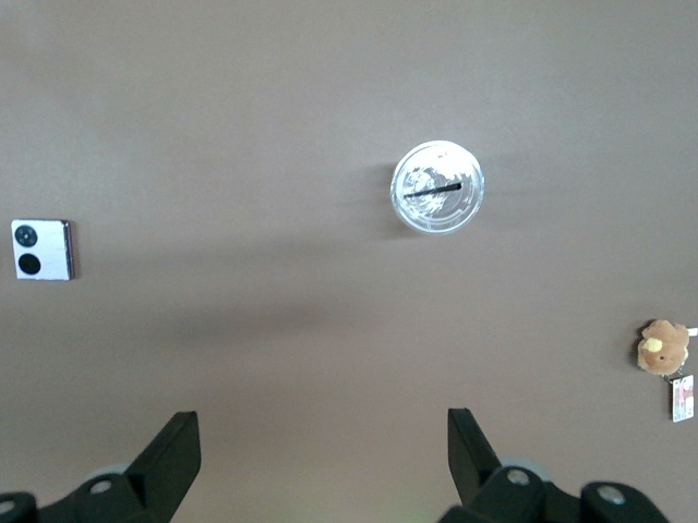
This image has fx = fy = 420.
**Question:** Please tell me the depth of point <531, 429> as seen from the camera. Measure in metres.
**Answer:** around 0.646 metres

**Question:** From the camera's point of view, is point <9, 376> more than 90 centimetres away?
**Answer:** no

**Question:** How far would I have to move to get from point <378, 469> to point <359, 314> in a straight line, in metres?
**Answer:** around 0.258 metres

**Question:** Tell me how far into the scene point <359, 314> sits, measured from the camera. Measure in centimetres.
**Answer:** around 61.9 centimetres

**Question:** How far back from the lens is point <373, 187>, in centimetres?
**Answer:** around 58.5 centimetres

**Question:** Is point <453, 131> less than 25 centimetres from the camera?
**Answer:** no

